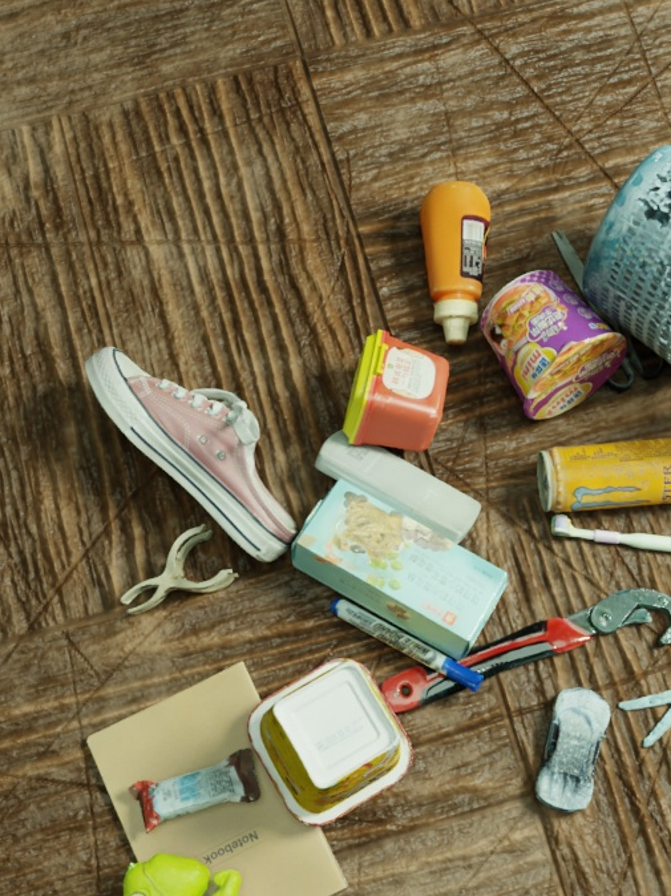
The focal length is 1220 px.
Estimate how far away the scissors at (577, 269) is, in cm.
115.1
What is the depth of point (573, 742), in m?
1.008
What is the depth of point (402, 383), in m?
1.040
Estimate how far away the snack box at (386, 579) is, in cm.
104.7
